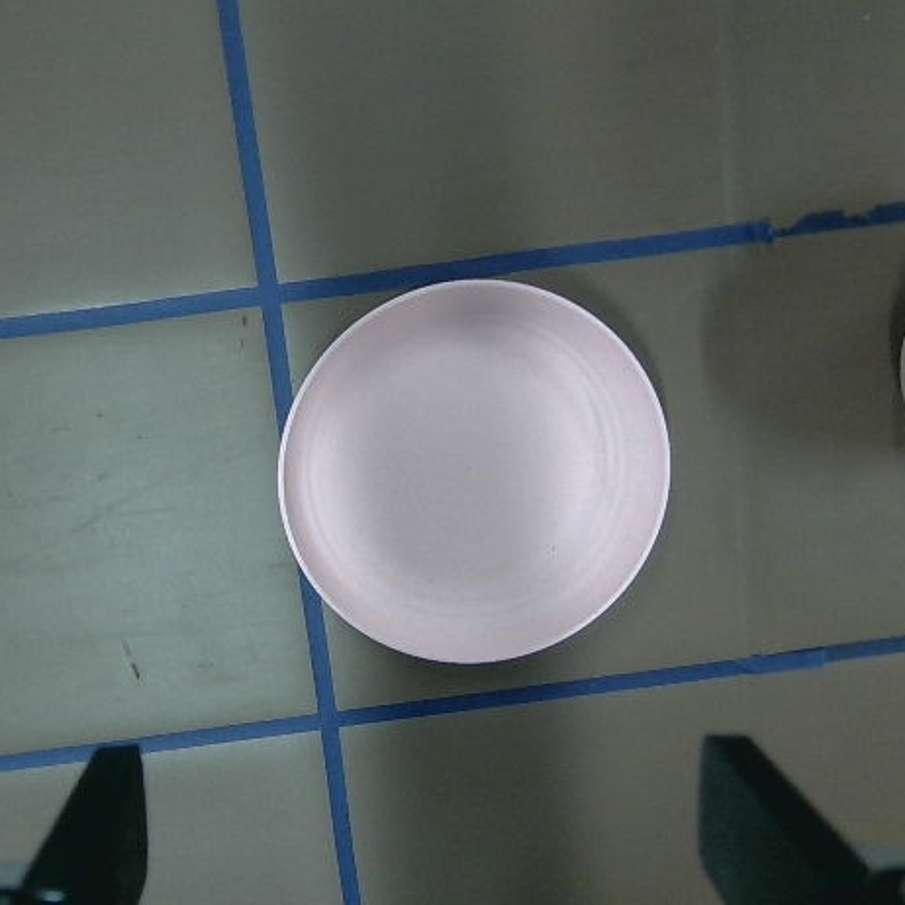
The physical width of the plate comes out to 8 inches.
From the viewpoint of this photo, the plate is 19 inches away.
